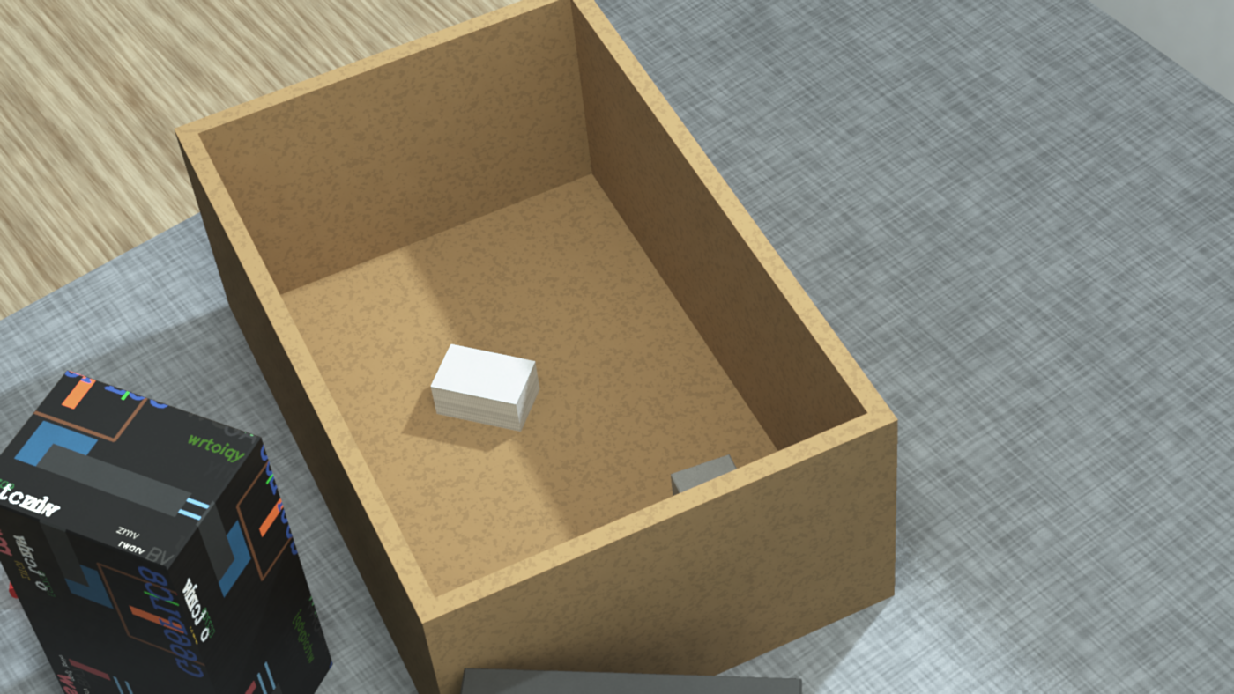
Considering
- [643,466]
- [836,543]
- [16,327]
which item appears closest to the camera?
[836,543]

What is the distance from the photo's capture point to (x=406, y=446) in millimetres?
1063

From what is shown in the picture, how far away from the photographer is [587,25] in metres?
1.070

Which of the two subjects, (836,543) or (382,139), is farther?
(382,139)

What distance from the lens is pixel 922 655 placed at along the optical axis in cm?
97.2

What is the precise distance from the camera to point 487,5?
2.231 metres

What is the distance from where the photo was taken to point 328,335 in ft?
3.645

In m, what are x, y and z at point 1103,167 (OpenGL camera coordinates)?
(0.240, 0.088, -1.146)

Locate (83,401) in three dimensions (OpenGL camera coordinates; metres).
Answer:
(-0.204, -0.021, -0.891)

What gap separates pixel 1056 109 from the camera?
3.855 feet

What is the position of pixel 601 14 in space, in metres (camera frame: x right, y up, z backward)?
(-0.007, 0.153, -1.069)

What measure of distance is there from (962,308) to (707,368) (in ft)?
0.408

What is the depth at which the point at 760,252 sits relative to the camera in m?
0.965

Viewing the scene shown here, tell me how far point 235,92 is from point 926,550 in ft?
4.311

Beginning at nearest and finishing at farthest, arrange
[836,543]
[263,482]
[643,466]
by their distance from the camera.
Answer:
1. [263,482]
2. [836,543]
3. [643,466]

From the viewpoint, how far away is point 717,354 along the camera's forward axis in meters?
1.077

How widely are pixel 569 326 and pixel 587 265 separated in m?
0.039

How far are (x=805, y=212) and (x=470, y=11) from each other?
3.738 feet

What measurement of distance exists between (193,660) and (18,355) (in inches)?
11.55

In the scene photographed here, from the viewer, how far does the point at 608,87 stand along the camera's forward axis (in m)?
1.077

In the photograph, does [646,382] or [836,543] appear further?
[646,382]

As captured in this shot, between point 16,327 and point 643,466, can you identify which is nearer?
point 643,466

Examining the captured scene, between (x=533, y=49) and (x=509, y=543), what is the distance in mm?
237
